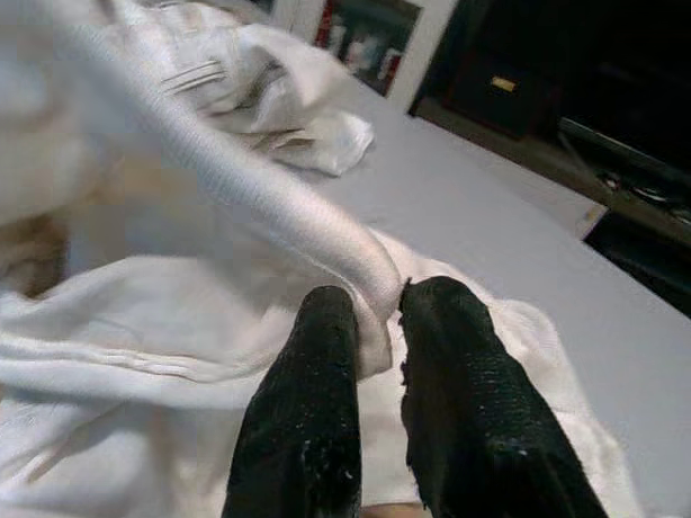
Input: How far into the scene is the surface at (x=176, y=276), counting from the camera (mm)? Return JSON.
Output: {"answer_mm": 120}
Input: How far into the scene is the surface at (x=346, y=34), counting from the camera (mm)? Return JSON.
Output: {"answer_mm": 1190}
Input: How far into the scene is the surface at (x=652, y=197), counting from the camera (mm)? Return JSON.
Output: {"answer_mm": 1152}
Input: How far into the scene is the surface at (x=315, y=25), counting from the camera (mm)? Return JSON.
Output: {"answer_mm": 1116}
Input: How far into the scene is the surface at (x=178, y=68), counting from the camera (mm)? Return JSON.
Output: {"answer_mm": 316}
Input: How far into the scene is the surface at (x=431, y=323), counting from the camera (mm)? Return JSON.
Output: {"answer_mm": 82}
